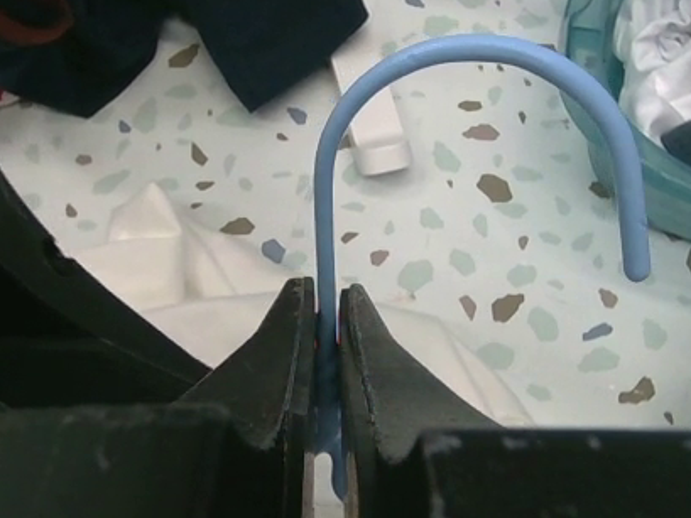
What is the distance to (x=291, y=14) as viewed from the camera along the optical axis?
38.1cm

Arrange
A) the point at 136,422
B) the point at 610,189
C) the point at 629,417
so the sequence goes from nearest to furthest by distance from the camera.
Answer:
the point at 136,422 → the point at 629,417 → the point at 610,189

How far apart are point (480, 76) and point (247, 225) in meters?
0.172

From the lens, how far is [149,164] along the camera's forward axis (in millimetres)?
397

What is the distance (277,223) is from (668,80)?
222 mm

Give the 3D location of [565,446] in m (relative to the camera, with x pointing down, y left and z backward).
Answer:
(0.009, -0.011, -0.033)

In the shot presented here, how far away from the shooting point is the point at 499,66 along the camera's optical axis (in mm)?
424

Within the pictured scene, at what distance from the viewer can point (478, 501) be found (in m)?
0.032

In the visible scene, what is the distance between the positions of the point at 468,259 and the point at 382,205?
57 mm

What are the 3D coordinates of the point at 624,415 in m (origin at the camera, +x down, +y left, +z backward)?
(0.075, -0.134, -0.324)

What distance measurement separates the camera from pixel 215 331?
0.999 ft

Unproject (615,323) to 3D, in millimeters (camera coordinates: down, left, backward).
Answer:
(32, -138, -342)

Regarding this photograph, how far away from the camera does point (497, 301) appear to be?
0.351 m

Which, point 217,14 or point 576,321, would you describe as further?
point 217,14

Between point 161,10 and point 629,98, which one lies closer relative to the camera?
point 629,98

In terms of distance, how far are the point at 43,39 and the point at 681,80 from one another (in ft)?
1.061

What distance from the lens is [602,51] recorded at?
0.311 m

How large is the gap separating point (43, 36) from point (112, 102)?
106 mm

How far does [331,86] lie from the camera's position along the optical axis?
411 millimetres

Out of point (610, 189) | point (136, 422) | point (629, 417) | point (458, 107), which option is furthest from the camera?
point (458, 107)

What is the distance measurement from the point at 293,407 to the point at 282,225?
0.978 feet

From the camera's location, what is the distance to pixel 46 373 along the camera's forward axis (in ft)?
0.435

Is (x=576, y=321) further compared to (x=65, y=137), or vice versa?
(x=65, y=137)
